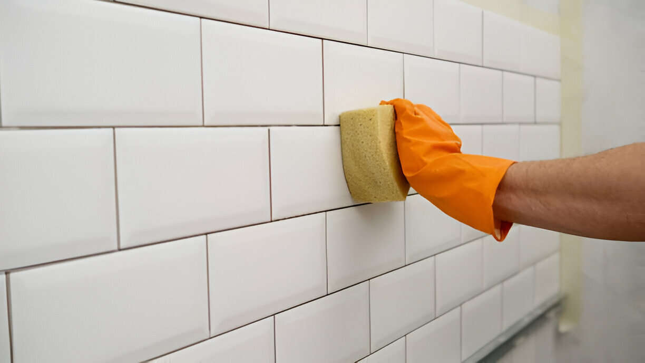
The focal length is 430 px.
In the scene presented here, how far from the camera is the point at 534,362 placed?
1.19 meters

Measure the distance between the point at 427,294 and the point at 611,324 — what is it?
1.93 ft

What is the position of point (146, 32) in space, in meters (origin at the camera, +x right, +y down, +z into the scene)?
(-0.19, -0.16, 0.47)

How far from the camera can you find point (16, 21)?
0.39 m

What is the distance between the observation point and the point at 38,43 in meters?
0.40

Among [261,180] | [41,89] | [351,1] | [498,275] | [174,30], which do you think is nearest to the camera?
[41,89]

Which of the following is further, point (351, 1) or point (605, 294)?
point (605, 294)

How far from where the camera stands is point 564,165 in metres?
0.53

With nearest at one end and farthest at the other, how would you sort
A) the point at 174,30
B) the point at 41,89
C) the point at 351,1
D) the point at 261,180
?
the point at 41,89 → the point at 174,30 → the point at 261,180 → the point at 351,1

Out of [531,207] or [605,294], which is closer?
[531,207]

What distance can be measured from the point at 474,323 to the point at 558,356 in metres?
0.38

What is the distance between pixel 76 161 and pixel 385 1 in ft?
1.86

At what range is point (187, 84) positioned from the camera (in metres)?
0.50

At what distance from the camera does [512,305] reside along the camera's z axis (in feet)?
3.80

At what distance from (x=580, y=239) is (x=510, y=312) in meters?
0.30

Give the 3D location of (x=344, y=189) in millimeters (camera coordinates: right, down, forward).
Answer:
(36, 12, 692)

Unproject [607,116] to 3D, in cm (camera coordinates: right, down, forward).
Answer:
(68, -16, 103)

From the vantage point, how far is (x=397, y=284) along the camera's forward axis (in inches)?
31.5

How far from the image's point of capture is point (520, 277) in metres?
1.18

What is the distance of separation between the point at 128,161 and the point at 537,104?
1137mm

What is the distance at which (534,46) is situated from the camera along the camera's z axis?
1.19 m

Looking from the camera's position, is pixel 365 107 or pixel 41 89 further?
pixel 365 107

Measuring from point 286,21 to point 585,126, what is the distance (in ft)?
3.04
